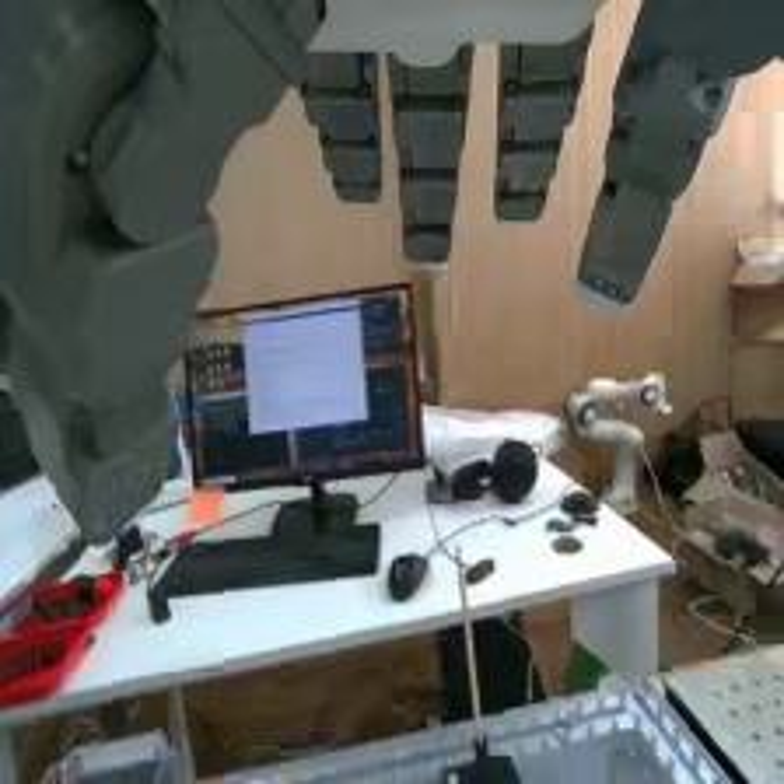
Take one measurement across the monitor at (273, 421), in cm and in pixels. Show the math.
True size ≈ 54.1 cm
Endpoints: (189, 429), (419, 409)
Size in pixels = √((419 − 189)² + (429 − 409)²) = 231 px
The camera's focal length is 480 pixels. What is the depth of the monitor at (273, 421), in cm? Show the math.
Depth = focal length × true size / size in pixels = 480 × 54.1 / 231 = 112.4 cm
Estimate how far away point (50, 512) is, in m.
1.191
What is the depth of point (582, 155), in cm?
266.8
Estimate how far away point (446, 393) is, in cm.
270.6
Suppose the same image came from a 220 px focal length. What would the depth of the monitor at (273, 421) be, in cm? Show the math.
Depth = focal length × true size / size in pixels = 220 × 54.1 / 231 = 51.5 cm
